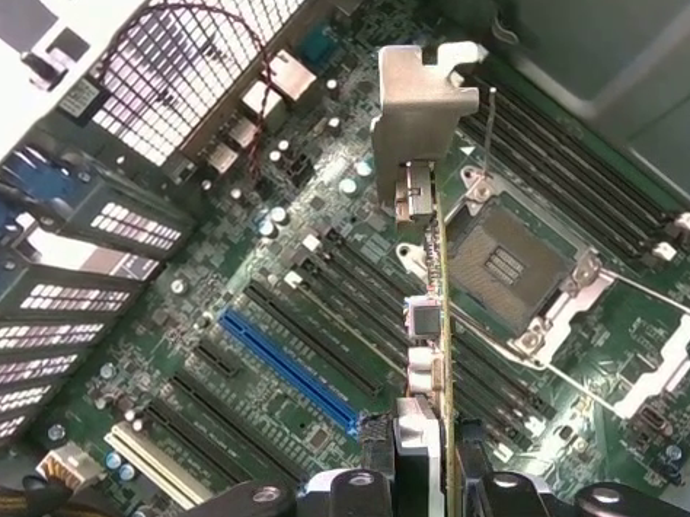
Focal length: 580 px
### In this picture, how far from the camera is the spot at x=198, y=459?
0.304 metres.

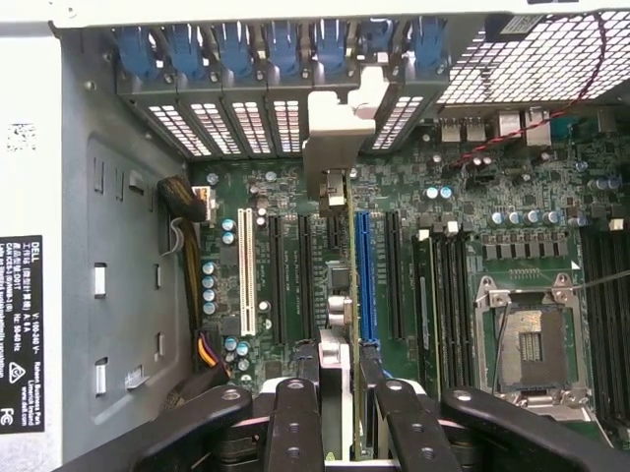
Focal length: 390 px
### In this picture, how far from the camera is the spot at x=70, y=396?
0.131 metres.

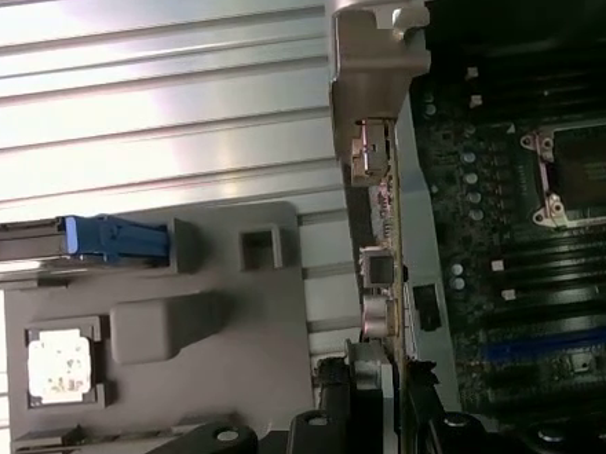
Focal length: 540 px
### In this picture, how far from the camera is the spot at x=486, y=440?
0.099 metres.

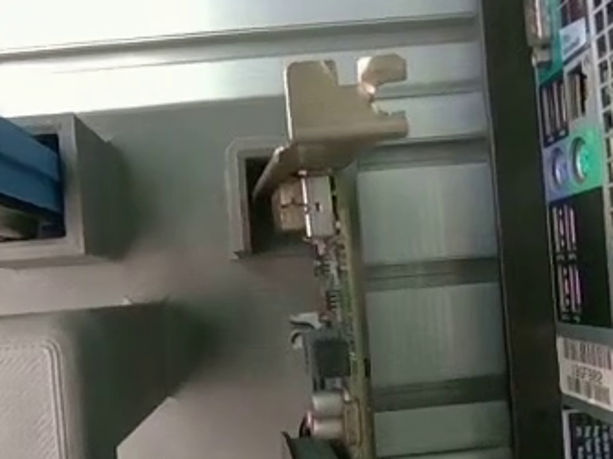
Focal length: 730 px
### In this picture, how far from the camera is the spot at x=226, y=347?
0.230 metres.

